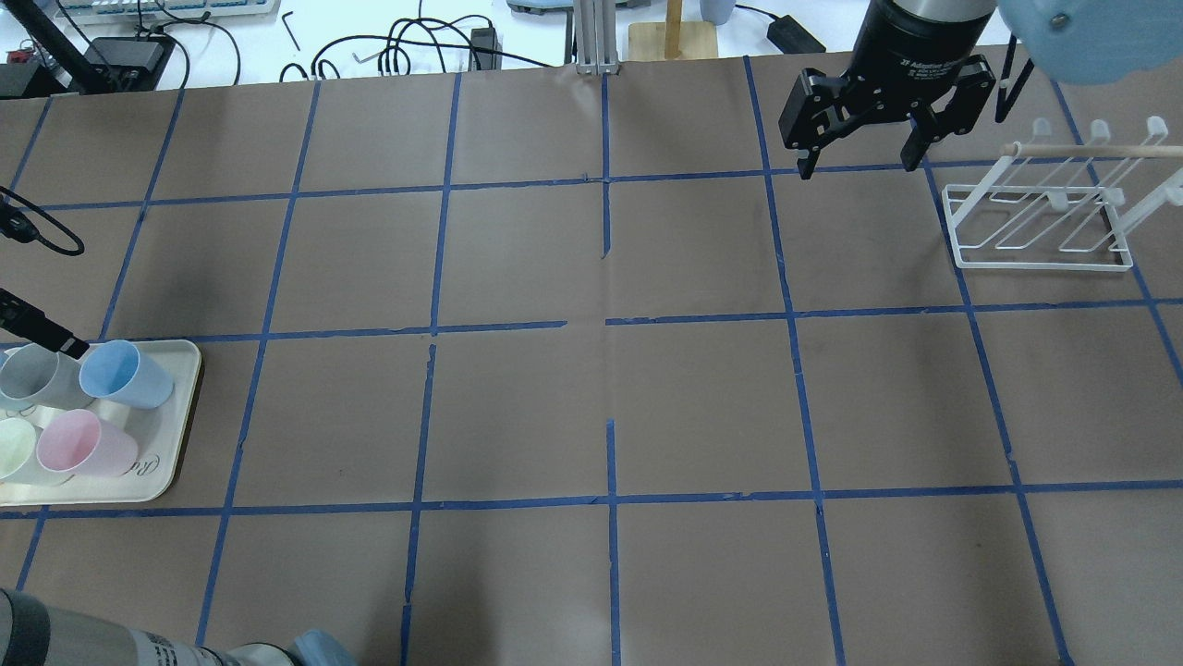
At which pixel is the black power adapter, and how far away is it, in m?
(786, 33), 1.162 m
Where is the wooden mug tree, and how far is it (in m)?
(672, 38), 1.144 m
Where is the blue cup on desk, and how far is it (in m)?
(715, 12), 1.179 m
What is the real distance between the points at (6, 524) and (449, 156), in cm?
75.7
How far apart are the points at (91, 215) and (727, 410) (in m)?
1.02
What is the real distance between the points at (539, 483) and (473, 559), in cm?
11.6
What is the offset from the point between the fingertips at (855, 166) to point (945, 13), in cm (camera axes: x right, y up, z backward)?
-1.7, 4.7, 17.9
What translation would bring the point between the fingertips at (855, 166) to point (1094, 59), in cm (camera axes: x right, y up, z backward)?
-1.6, -3.0, 29.3
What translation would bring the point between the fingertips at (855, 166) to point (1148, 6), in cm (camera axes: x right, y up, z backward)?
-1.2, -1.8, 31.6
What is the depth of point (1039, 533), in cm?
74.4
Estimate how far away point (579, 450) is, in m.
0.81
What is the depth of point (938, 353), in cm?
83.9
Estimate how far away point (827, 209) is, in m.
0.94
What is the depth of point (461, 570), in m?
0.76
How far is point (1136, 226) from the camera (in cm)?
87.4
